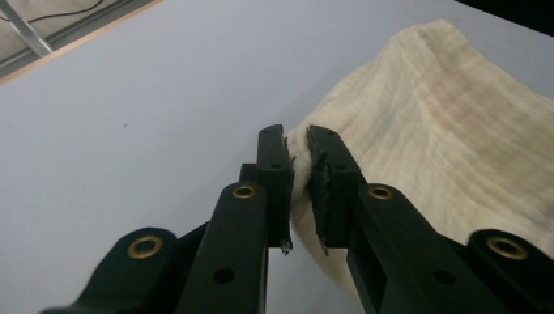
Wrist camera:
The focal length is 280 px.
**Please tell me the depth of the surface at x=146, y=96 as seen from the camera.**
The surface at x=146, y=96 sits about 10in away.

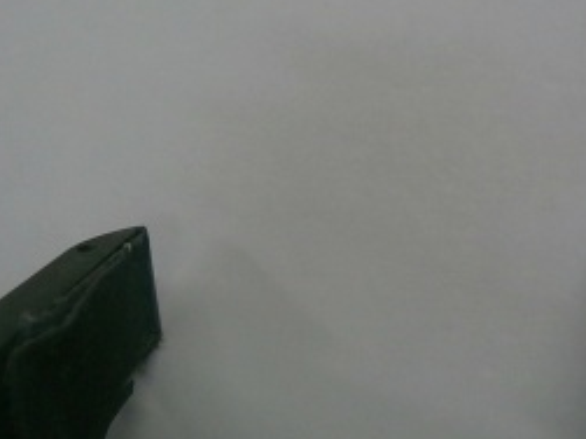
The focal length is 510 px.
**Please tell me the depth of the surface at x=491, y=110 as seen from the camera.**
The surface at x=491, y=110 sits about 5in away.

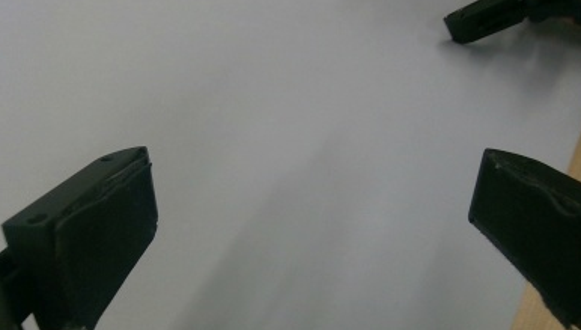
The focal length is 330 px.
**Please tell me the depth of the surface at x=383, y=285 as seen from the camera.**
The surface at x=383, y=285 sits about 6in away.

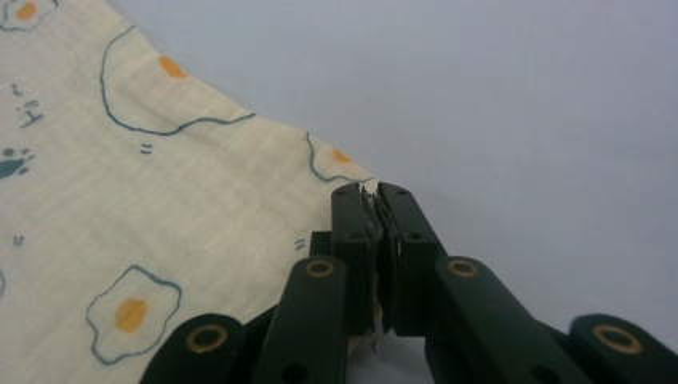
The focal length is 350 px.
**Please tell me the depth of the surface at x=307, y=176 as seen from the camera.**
The surface at x=307, y=176 sits about 4in away.

